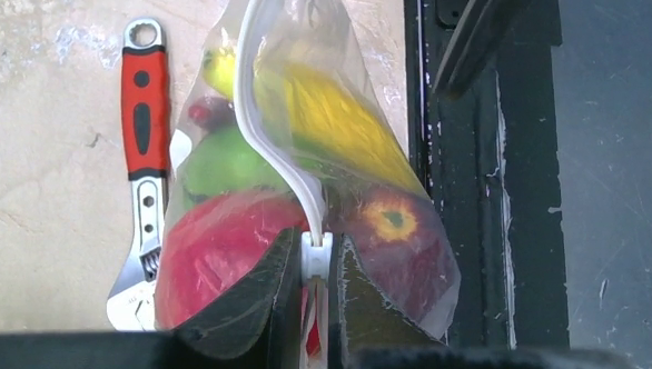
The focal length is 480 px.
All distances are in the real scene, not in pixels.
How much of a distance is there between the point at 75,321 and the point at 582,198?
416 millimetres

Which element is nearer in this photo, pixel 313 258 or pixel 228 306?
pixel 228 306

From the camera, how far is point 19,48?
0.391 metres

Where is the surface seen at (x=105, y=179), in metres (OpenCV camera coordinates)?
(-0.174, -0.004, 0.384)

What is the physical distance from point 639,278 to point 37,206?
48.9cm

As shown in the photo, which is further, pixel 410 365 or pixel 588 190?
pixel 588 190

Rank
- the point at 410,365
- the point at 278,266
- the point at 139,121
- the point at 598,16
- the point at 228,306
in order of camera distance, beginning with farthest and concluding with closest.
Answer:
the point at 598,16 > the point at 139,121 > the point at 278,266 > the point at 228,306 > the point at 410,365

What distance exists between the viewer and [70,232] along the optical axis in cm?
37.8

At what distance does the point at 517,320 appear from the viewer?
38.3 centimetres

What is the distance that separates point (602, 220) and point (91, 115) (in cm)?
43.0

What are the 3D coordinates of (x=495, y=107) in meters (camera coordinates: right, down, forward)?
(0.145, -0.066, 0.402)

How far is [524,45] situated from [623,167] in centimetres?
13.6

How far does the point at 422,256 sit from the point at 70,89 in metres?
0.330

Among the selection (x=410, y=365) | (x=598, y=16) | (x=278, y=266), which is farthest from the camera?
(x=598, y=16)

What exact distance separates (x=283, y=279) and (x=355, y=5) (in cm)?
35.9

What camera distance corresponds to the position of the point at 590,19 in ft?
1.360

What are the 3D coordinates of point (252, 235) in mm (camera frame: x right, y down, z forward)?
(-25, 17, 164)

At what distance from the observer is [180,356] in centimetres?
3.6

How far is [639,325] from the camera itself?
388 millimetres

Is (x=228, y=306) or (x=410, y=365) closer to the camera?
(x=410, y=365)

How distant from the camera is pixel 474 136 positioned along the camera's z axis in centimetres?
40.1

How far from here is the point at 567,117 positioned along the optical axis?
1.324 feet

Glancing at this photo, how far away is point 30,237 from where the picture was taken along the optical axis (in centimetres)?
37.6
